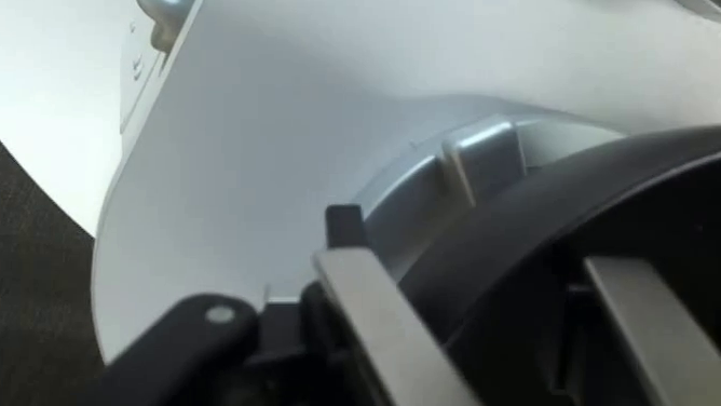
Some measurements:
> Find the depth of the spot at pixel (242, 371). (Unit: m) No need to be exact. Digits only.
0.11
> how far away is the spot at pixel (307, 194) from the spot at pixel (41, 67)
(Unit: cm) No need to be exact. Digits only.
45
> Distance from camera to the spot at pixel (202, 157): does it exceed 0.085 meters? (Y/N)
Y.
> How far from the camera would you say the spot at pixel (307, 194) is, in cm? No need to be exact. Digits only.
21
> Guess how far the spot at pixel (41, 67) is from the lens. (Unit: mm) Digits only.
590
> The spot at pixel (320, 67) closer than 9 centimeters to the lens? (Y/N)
N.
